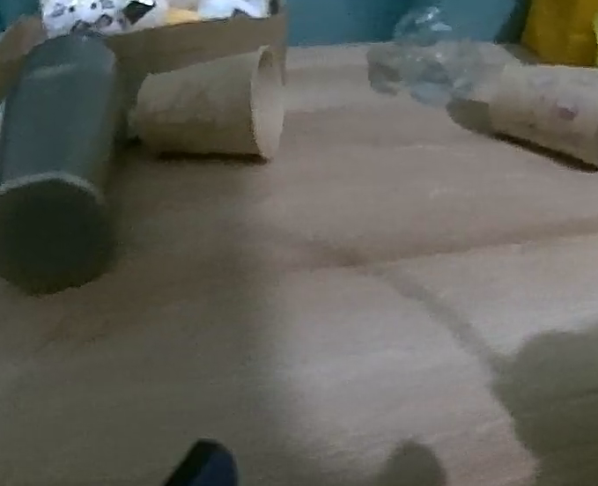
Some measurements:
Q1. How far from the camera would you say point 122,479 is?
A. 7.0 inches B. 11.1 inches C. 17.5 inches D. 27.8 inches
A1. A

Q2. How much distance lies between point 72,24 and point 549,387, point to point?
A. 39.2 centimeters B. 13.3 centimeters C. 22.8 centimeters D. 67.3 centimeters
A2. A

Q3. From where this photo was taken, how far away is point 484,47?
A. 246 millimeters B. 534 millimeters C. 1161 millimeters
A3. B

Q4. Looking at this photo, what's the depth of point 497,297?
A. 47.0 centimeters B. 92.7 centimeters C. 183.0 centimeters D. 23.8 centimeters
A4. D

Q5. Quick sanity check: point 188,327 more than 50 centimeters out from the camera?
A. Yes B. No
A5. B

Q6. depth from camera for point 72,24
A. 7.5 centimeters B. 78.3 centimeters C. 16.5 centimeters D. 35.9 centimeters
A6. D

